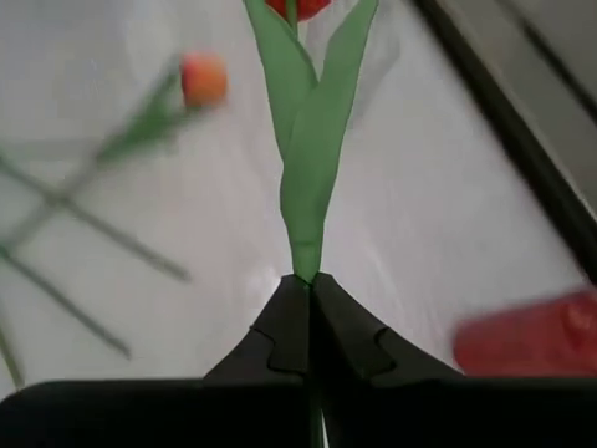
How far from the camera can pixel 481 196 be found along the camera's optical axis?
372mm

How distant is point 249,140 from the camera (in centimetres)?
35.4

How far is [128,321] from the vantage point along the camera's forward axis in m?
0.283

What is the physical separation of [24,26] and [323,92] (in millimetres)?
391

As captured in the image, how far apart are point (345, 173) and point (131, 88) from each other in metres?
0.208

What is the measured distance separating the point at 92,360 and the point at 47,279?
70 mm

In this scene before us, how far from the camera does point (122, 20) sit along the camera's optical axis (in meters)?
0.380

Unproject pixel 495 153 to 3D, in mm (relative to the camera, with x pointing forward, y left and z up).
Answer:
(391, -185, 66)

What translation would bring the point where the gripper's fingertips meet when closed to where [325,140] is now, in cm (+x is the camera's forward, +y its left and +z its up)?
(0.6, -0.5, 4.3)

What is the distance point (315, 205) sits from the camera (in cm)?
11.5

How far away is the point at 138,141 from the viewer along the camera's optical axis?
13.22 inches

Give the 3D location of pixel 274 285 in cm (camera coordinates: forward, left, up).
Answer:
(31.1, 1.9, -4.8)

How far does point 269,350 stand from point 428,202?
0.321 meters

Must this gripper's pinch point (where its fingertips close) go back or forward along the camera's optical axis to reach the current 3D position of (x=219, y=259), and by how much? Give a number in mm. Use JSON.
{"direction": "forward", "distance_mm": 202}

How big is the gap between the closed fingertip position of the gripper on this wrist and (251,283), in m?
0.205

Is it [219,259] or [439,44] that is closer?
[219,259]

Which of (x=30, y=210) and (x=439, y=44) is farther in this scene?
(x=439, y=44)

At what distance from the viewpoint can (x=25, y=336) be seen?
267 millimetres

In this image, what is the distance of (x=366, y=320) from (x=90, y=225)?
0.938ft

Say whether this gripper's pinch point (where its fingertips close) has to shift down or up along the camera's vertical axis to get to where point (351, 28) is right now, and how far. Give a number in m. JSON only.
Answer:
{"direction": "up", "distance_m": 0.077}

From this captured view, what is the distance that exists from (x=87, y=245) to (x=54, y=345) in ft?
0.246

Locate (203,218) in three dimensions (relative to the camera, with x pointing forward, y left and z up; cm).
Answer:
(32.1, 7.7, 0.5)

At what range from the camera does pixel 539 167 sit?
0.378 meters

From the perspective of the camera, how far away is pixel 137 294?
0.291 meters

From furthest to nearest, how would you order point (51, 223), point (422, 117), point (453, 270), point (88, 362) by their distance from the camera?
point (422, 117)
point (453, 270)
point (51, 223)
point (88, 362)

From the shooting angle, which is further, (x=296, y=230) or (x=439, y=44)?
(x=439, y=44)

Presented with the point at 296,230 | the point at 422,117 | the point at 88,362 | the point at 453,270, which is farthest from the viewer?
the point at 422,117
